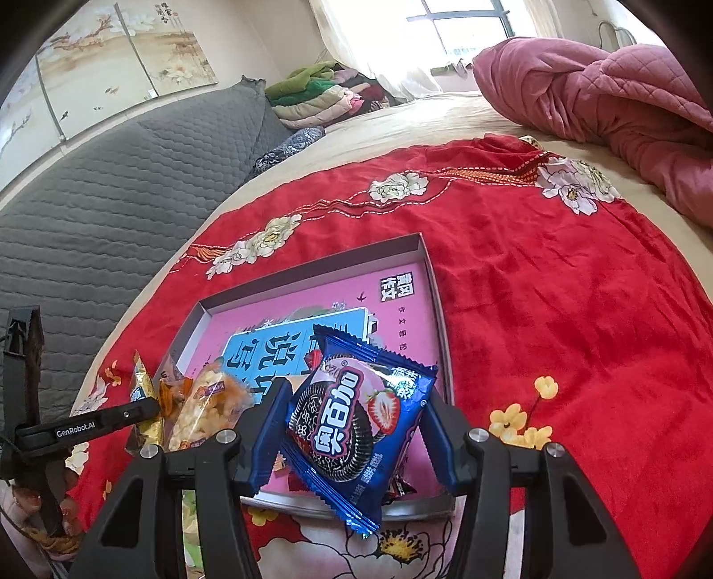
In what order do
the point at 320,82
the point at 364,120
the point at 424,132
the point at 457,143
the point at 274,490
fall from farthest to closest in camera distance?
1. the point at 320,82
2. the point at 364,120
3. the point at 424,132
4. the point at 457,143
5. the point at 274,490

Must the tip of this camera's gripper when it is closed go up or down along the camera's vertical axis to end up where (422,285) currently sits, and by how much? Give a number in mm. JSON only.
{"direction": "up", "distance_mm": 60}

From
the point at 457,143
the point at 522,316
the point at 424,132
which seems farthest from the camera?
the point at 424,132

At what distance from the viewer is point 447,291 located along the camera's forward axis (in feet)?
0.706

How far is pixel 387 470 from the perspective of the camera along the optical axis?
0.087m

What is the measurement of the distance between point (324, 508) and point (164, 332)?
37.1 centimetres

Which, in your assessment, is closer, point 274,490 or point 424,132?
point 274,490

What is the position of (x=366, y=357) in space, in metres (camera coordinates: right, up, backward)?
(0.005, -0.018, -0.109)

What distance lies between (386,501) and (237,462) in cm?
8.4

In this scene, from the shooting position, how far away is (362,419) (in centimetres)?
9.5

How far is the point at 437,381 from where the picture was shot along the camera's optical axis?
16.1 centimetres

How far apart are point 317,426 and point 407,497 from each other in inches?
2.59

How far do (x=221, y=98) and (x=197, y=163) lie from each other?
0.561m

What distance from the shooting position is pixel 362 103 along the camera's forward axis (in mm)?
1422

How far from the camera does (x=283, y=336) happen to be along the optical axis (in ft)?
0.843

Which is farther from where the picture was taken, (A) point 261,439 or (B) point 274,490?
(B) point 274,490

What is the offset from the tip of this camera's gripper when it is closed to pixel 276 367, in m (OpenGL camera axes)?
(-0.068, -0.012, -0.101)

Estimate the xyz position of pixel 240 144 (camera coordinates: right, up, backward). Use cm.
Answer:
(-55.1, 82.2, -107.9)

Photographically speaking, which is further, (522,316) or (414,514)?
(522,316)

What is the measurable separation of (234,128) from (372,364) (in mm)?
1467

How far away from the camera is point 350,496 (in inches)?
3.32

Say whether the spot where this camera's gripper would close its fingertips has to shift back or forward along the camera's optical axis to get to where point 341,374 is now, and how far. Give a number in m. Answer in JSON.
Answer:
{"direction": "back", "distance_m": 0.026}

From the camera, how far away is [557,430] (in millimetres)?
112

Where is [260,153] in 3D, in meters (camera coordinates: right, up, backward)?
(-0.489, 0.834, -1.212)

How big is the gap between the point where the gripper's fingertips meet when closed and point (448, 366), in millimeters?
52

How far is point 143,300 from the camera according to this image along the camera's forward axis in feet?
1.769

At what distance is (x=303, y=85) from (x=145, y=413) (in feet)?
6.176
